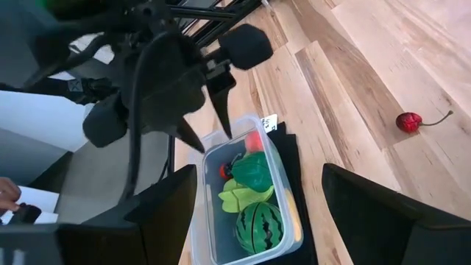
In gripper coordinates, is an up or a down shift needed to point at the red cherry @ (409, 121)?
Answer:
It's down.
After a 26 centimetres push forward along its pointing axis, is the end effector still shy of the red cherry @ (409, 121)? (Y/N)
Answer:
N
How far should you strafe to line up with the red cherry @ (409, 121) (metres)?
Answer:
About 0.172 metres to the right.
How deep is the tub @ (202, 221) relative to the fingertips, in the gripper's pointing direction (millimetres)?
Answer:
Around 158 millimetres forward.
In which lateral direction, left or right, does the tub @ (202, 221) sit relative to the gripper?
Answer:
Left for the tub @ (202, 221).
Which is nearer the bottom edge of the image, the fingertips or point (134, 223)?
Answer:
Point (134, 223) is closer to the bottom edge than the fingertips.
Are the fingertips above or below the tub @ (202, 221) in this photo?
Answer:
In the photo, the fingertips are above the tub @ (202, 221).
